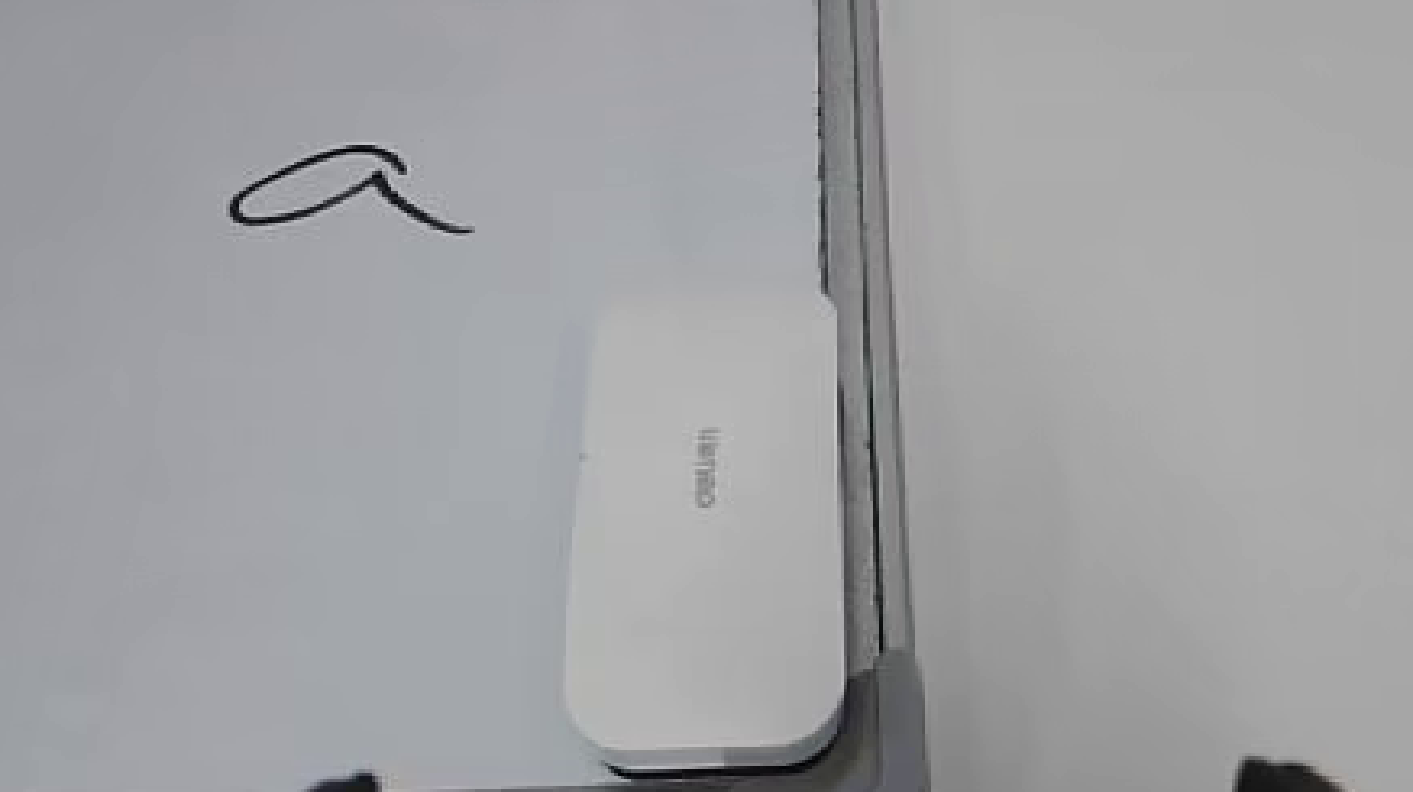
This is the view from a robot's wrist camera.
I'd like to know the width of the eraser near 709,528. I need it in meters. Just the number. 0.060
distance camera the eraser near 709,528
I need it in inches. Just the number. 13.9
